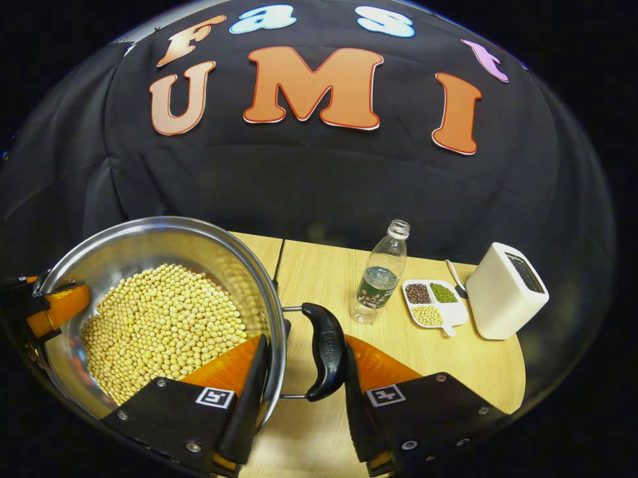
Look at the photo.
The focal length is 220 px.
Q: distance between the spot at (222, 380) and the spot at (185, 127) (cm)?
Estimated: 60.5 centimeters.
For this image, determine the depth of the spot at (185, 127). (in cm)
Somewhere near 39.8 centimeters.
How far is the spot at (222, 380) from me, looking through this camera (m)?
Looks like 0.066 meters.
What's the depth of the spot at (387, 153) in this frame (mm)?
The spot at (387, 153) sits about 430 millimeters away.
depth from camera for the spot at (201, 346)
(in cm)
The depth is 13.3 centimeters.
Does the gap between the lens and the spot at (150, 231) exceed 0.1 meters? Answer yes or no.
Yes.
